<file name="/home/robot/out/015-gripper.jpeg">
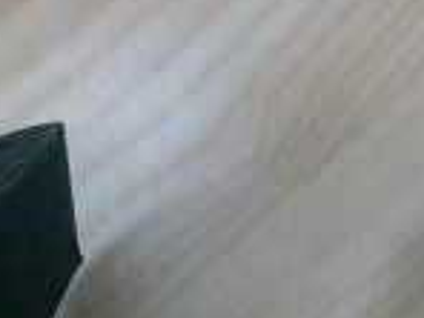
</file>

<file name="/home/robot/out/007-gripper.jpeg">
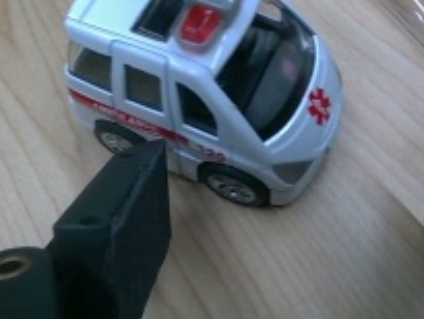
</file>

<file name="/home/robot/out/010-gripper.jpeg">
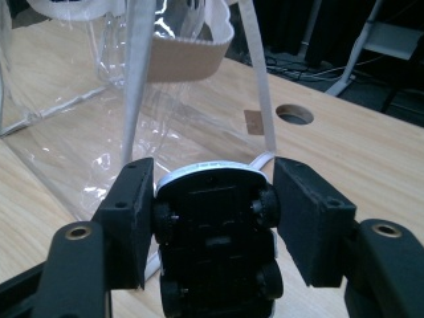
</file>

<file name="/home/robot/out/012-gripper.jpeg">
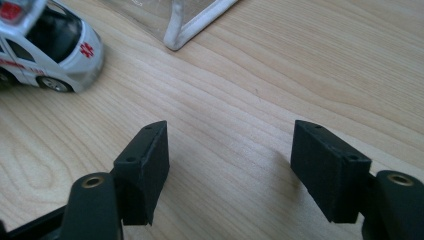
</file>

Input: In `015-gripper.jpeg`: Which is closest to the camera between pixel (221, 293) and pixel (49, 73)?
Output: pixel (221, 293)
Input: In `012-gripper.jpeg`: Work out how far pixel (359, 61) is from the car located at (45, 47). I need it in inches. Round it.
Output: 7 inches
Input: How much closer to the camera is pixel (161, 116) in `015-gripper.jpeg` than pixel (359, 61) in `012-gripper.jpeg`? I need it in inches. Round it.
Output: 1 inch
